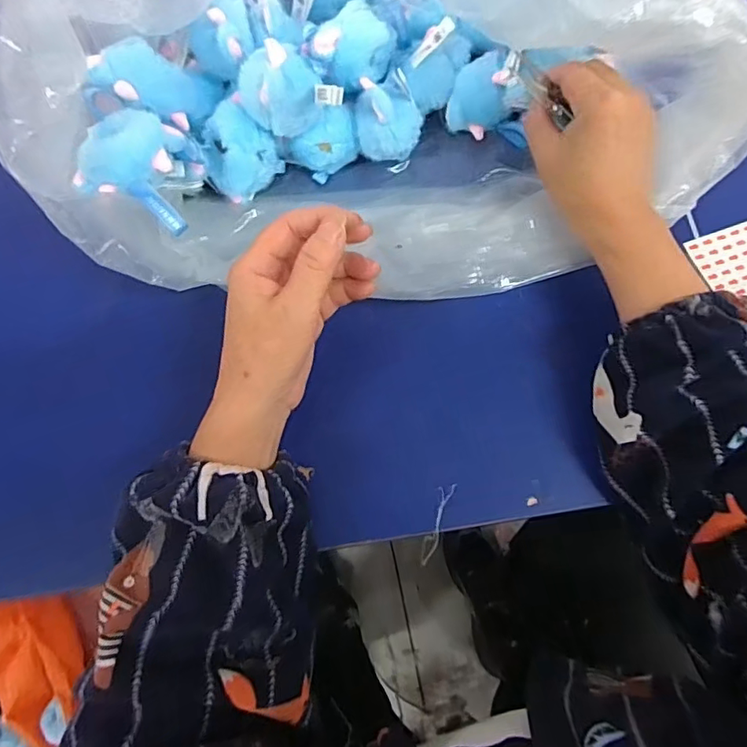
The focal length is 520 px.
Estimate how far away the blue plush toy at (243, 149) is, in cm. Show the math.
Edge pixels: (205, 123), (267, 188)
True span ≈ 6.5 cm
Apparent span = √((267 - 205)² + (188 - 123)²) = 90 px
Distance = focal length × true span / apparent span = 520 × 6.5 / 90 = 37.6 cm
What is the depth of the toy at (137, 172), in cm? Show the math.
Edge pixels: (94, 124), (181, 233)
True span ≈ 9.0 cm
Apparent span = √((181 - 94)² + (233 - 124)²) = 139 px
Distance = focal length × true span / apparent span = 520 × 9.0 / 139 = 33.7 cm
